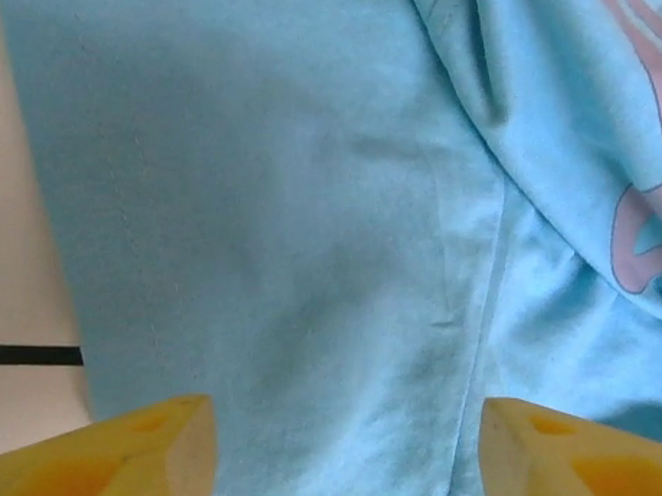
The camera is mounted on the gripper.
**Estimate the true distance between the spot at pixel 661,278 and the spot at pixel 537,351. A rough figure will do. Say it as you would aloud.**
five centimetres

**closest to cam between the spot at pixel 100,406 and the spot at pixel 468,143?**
the spot at pixel 100,406

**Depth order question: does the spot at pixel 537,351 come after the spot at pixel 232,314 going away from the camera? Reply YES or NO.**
YES

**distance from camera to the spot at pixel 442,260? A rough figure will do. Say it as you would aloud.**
sixteen centimetres

